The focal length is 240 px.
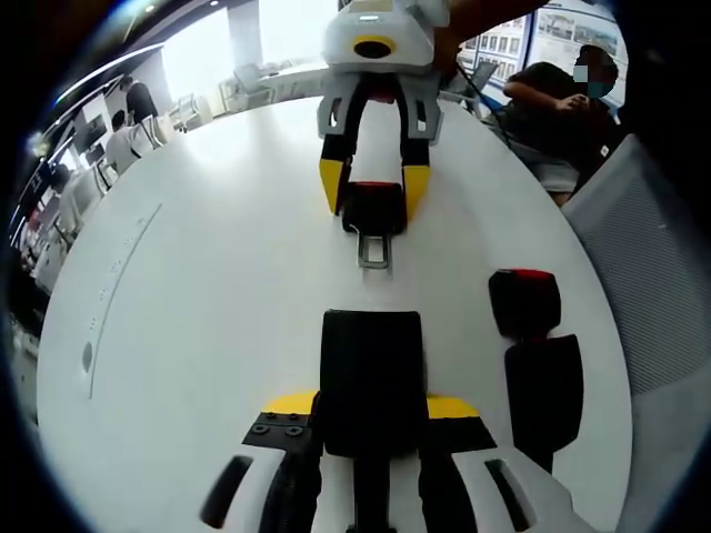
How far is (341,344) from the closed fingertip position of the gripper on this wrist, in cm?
3.5

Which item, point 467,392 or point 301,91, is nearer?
point 467,392

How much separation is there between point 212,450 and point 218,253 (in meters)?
0.158

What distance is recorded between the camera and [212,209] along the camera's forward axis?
21.1cm

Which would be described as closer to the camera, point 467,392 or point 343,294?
point 467,392

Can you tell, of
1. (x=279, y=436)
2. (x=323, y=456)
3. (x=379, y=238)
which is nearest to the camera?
(x=279, y=436)

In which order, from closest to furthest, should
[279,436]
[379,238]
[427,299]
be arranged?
[279,436] → [427,299] → [379,238]

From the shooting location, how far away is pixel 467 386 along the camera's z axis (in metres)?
0.123

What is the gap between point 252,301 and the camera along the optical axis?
153mm

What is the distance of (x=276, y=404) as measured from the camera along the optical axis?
0.084 meters

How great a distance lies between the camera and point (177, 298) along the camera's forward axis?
15.3 centimetres

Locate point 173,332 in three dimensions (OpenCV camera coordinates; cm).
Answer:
(-15.3, 3.9, 13.7)

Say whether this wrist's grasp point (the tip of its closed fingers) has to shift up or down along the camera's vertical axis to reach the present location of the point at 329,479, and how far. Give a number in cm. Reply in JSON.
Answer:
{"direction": "down", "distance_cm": 5.0}

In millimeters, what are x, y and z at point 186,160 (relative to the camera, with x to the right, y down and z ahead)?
(-351, -237, 308)

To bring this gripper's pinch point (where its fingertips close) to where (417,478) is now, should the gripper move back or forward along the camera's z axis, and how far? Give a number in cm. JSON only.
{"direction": "back", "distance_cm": 2.0}

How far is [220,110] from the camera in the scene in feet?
9.126

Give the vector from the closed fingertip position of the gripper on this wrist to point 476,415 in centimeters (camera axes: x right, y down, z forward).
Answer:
(4.0, -0.6, -4.0)

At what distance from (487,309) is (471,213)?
102mm

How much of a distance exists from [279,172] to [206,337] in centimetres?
19.9

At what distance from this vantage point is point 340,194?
18.8 cm

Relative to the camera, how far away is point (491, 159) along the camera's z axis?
0.915 ft

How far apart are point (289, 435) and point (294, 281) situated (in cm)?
11.3

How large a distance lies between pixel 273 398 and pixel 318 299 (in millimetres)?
71

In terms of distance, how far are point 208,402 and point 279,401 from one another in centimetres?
7.6

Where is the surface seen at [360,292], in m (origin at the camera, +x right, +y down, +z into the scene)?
(-0.005, 0.007, 0.158)

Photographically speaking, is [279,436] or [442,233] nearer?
[279,436]

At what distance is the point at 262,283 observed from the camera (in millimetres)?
161
